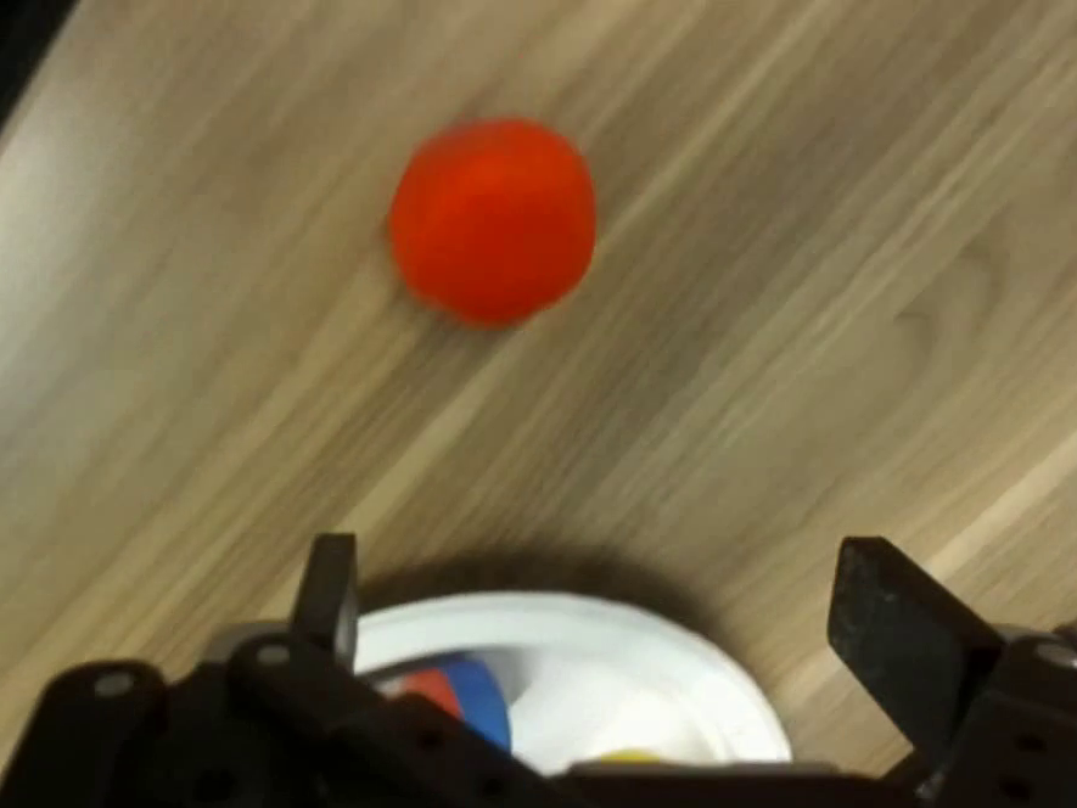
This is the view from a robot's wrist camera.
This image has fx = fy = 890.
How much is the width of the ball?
4.5 centimetres.
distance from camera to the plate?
26.9 centimetres.
